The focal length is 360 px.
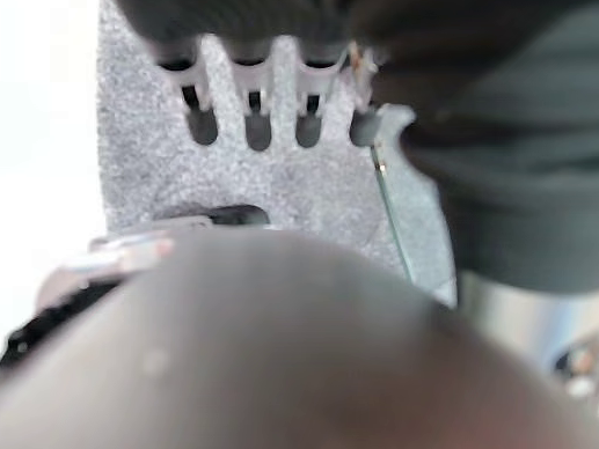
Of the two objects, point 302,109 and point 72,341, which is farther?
point 302,109

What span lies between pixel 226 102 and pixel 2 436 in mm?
650

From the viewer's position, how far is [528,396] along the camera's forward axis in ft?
0.238

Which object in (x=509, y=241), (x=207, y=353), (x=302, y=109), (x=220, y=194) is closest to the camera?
(x=509, y=241)

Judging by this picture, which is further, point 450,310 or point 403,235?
point 403,235

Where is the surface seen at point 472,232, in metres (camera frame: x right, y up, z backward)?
(0.032, -0.001, -0.068)

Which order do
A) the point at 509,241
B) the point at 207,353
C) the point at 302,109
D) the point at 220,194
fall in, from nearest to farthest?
the point at 509,241 < the point at 207,353 < the point at 302,109 < the point at 220,194

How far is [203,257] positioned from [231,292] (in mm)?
42

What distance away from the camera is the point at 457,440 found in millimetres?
62

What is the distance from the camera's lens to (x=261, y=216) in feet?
2.145

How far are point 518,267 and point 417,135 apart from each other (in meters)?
0.032

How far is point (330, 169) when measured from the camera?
2.272ft

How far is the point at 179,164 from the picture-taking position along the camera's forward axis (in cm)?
64.5

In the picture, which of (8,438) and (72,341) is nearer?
(8,438)

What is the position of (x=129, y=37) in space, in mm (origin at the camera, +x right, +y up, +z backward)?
(-305, 336, -631)

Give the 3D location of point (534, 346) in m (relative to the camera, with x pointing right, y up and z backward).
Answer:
(0.054, -0.028, -0.085)

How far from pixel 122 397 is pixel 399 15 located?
88mm

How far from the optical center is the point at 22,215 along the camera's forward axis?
61.7cm

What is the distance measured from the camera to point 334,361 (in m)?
0.082

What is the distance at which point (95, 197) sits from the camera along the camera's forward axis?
0.632 metres

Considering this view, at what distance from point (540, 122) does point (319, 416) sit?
6.0 cm

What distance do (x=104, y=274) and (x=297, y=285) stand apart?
0.365 feet

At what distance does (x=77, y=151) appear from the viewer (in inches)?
24.69
